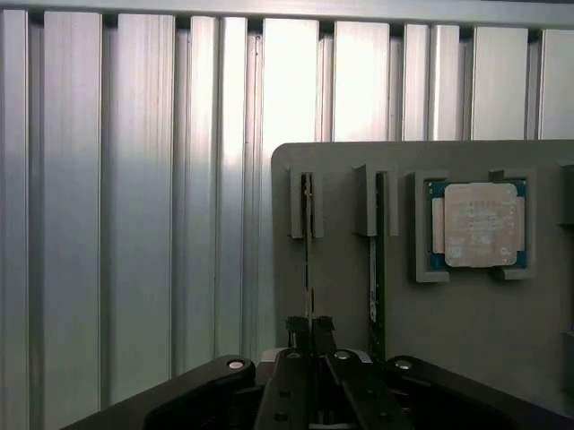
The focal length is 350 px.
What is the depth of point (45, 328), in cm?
19.2
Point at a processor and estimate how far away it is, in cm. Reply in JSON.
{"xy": [480, 225], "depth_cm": 17.7}
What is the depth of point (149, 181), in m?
0.19
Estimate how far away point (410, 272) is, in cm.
19.0
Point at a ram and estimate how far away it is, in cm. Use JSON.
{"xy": [307, 243], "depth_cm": 16.6}
